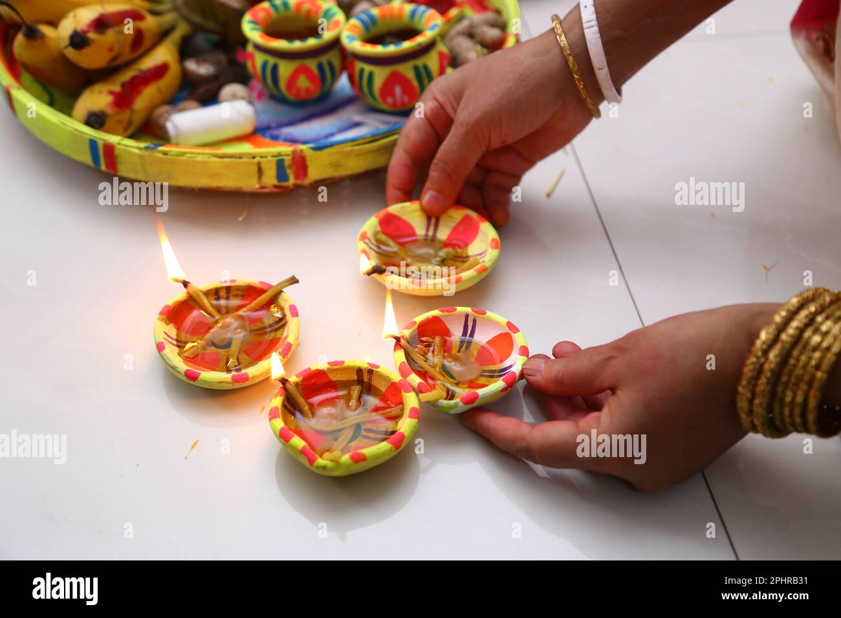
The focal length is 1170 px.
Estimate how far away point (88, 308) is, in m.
0.634
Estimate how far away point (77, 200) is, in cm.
70.5
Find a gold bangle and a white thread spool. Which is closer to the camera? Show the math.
Gold bangle: pixel (763, 353), depth ≈ 50.7 cm
White thread spool: pixel (211, 123), depth ≈ 70.5 cm
Depths: 50.7 < 70.5
Answer: gold bangle
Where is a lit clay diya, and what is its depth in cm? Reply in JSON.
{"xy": [344, 416], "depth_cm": 56.2}
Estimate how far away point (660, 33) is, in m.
0.649
